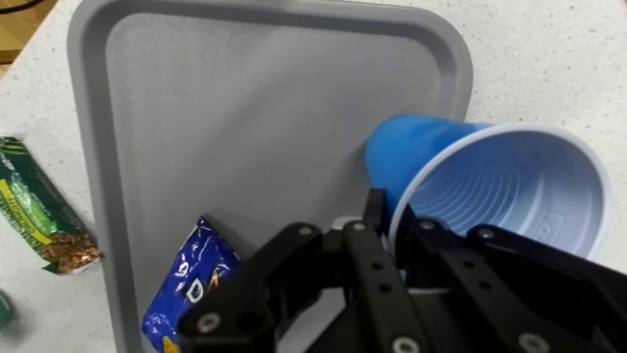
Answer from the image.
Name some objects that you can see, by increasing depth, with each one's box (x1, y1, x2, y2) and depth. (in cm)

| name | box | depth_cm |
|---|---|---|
| gray tray | [68, 0, 472, 353] | 29.7 |
| green object | [0, 137, 85, 261] | 30.8 |
| blue snack bag | [142, 216, 240, 353] | 32.2 |
| green object | [0, 293, 12, 328] | 37.5 |

